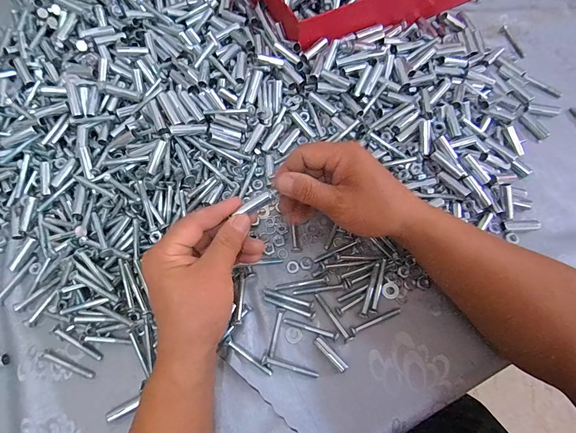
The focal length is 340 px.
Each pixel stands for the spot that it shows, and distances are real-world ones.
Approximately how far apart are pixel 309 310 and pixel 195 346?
0.123 metres

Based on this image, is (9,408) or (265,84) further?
(265,84)

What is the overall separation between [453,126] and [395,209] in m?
0.177

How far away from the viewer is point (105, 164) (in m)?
0.380

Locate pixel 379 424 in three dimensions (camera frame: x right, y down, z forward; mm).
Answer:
(85, 193, 313)

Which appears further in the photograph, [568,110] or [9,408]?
[568,110]

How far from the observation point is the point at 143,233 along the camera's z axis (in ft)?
1.182

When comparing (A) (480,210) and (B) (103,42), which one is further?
(B) (103,42)

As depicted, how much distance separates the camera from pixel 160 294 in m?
0.259

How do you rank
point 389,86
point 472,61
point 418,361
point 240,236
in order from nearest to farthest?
point 240,236 → point 418,361 → point 389,86 → point 472,61

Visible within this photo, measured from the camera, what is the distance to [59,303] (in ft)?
1.134

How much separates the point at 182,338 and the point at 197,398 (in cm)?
4.8

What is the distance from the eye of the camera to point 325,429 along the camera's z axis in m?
0.310

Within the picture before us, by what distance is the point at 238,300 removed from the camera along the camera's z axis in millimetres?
343

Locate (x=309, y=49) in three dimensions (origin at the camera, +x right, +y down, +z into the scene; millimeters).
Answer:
(27, -209, 421)

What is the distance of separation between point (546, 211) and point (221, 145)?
378mm

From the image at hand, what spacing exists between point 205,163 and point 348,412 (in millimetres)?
295

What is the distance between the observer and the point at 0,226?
0.379 metres

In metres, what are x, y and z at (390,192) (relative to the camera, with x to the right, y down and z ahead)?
(0.089, -0.021, 0.292)

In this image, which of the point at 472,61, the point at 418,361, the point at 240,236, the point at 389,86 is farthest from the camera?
the point at 472,61

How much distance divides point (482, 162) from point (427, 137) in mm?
68

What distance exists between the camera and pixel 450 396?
1.056 ft

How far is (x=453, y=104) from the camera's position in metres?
0.399
